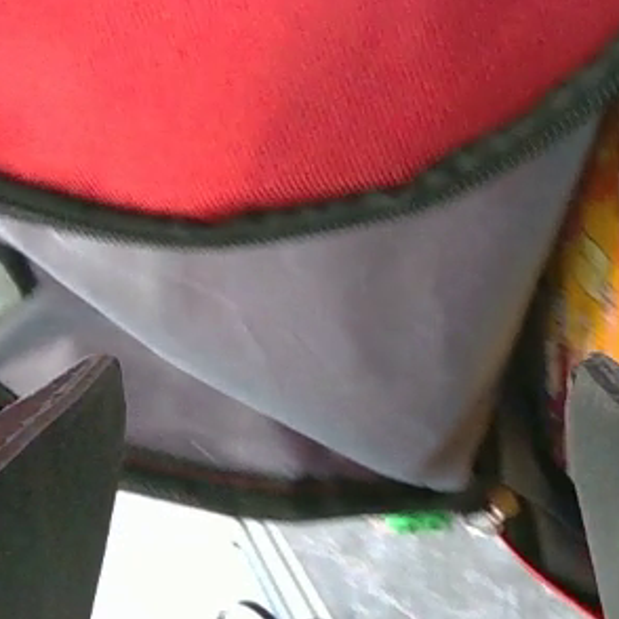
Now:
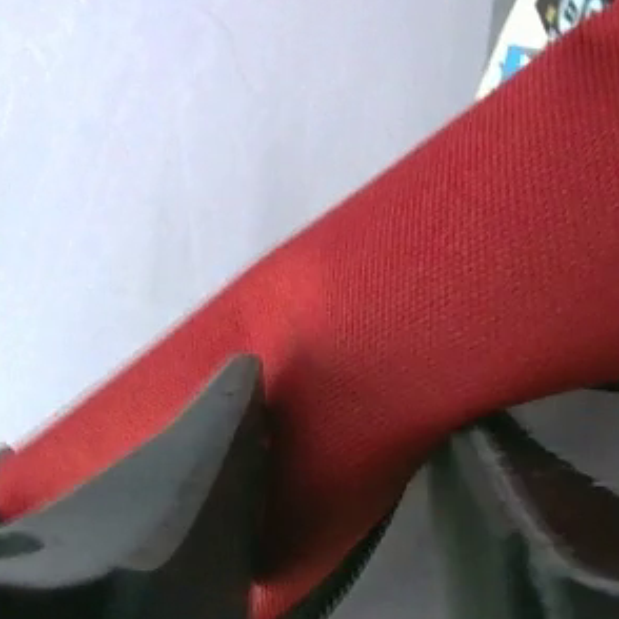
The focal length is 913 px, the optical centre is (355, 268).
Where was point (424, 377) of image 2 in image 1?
moved
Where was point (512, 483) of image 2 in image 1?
on the gripper
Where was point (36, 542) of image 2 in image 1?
on the gripper
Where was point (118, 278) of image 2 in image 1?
out of view
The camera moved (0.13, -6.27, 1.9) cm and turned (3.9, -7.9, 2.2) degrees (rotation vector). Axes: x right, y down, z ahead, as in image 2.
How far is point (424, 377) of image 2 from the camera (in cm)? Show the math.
In image 1: it moved, so can't triangulate
Depth by eye ≈ 11.8 cm
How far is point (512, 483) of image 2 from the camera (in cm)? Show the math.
In image 1: it moves with the camera, so can't triangulate
Depth by eye ≈ 9.1 cm
